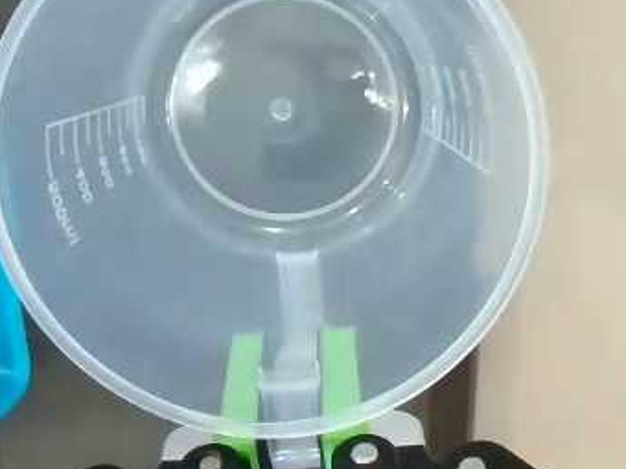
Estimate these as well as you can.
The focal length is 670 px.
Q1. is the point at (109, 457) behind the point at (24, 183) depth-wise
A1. yes

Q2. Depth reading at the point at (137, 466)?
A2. 35.2 centimetres

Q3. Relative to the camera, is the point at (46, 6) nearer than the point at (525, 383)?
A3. yes

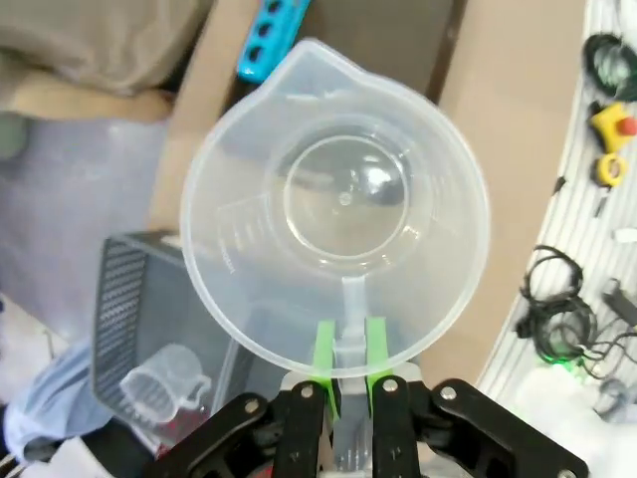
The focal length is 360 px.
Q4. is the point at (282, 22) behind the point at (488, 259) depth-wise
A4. no

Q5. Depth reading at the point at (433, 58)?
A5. 45.4 centimetres

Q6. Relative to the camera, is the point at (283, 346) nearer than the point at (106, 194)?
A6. yes

